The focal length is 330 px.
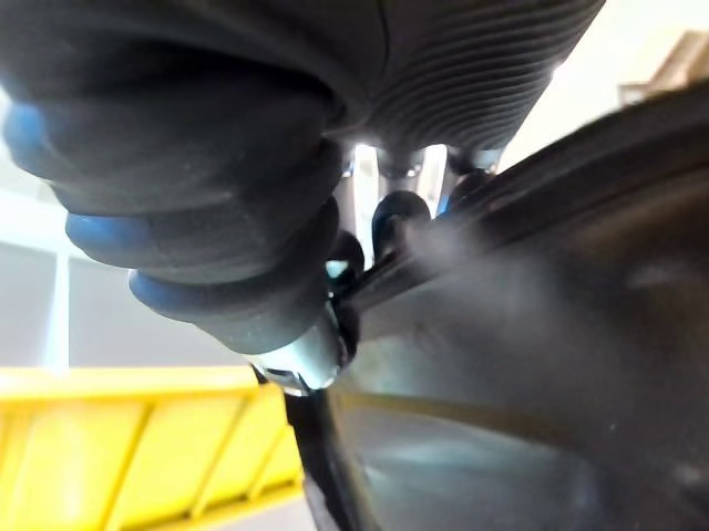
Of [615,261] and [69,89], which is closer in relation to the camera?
[69,89]

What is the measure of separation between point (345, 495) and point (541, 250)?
0.546 feet

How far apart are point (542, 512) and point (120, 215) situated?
0.391ft

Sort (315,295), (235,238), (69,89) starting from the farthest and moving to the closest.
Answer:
(315,295)
(235,238)
(69,89)

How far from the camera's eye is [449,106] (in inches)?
3.36

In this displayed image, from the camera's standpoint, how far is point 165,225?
6.2 centimetres

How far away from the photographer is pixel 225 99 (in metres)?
0.050

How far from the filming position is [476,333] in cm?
9.2

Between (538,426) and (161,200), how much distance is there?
0.097 metres

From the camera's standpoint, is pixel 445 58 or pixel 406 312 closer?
pixel 445 58

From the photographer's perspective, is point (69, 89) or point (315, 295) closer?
point (69, 89)

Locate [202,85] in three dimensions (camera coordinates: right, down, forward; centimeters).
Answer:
(-2.1, -2.8, 4.9)

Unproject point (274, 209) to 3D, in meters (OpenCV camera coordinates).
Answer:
(-0.014, -0.013, 0.064)

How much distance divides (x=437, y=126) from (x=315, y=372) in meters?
0.090

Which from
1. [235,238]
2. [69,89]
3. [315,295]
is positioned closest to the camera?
[69,89]

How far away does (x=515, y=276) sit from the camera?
0.081 meters

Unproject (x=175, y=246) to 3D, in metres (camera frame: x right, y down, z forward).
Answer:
(-0.033, -0.006, 0.064)

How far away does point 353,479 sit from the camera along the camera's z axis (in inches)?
6.49

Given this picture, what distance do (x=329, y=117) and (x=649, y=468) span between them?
94 mm

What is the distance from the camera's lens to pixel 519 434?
8.8 cm

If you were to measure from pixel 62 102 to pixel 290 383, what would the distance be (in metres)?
0.102

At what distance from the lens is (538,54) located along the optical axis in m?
0.070

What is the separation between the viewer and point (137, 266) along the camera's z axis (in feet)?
0.223
